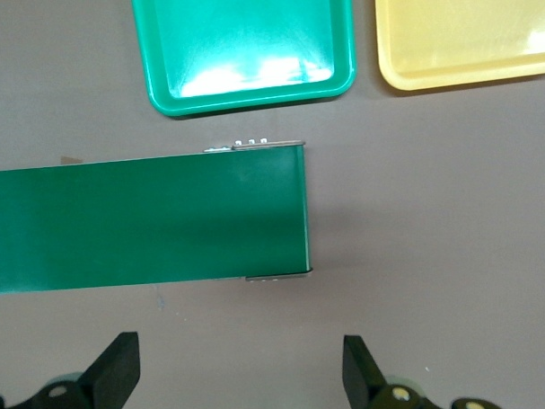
**In this image, is the green tray at [215, 54] less than 20 cm from the tips of the fingers?**
no

